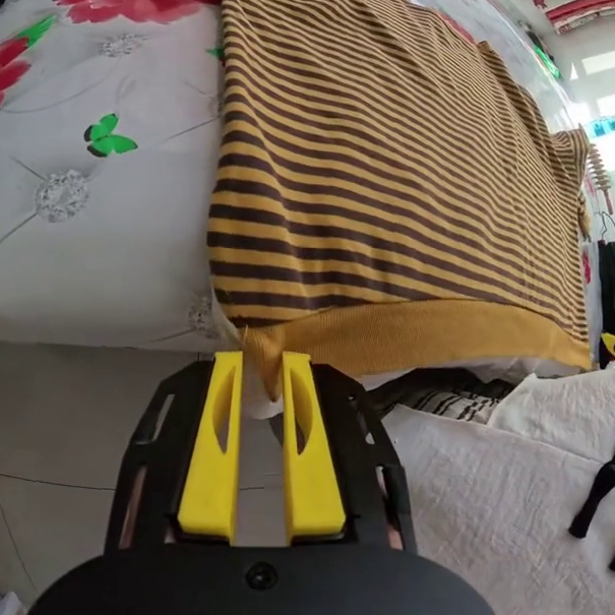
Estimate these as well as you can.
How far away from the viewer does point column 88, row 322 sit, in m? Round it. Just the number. 0.14
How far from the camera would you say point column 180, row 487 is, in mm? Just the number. 57
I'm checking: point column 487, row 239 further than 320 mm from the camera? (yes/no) no
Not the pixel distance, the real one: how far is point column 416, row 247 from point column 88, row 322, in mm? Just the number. 222
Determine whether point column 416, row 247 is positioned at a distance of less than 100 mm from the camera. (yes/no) no
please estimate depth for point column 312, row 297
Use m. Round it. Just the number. 0.16
